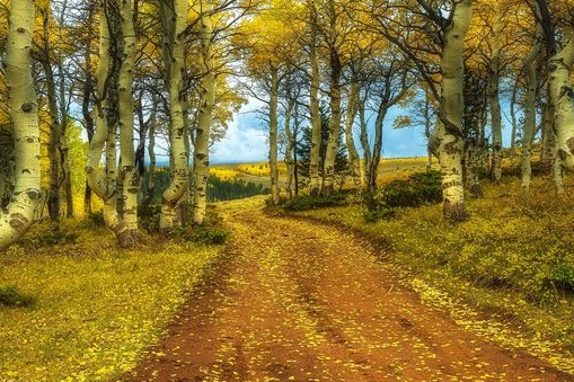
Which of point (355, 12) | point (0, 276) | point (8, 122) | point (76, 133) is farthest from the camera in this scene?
point (76, 133)

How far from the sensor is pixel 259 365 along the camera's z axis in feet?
19.3

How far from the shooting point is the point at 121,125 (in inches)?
521

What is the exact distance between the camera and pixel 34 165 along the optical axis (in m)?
6.74

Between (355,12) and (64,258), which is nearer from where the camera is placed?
(64,258)

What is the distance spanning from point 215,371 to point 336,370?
1.54 metres

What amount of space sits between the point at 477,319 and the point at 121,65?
1173cm

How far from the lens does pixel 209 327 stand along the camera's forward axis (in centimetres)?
737

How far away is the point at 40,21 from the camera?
820 inches

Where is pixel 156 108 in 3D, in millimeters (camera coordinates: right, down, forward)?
(-7091, -4461, 23942)

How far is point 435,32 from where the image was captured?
1282cm

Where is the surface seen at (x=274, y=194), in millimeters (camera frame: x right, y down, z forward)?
(-861, 228, 30548)

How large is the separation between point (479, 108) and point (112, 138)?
19731 mm

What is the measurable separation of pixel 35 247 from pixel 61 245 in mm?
807

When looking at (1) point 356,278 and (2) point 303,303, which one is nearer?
(2) point 303,303

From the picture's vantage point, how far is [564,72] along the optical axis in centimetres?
981

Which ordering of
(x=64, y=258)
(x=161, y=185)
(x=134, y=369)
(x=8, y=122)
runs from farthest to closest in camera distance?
1. (x=161, y=185)
2. (x=8, y=122)
3. (x=64, y=258)
4. (x=134, y=369)

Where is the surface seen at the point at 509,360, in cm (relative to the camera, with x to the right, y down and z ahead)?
(295, 225, 597)

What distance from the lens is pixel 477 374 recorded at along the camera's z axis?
559 cm

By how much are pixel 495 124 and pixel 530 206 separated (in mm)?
9624

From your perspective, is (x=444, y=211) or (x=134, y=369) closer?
(x=134, y=369)

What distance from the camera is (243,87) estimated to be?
29049 millimetres

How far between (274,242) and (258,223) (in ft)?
22.7
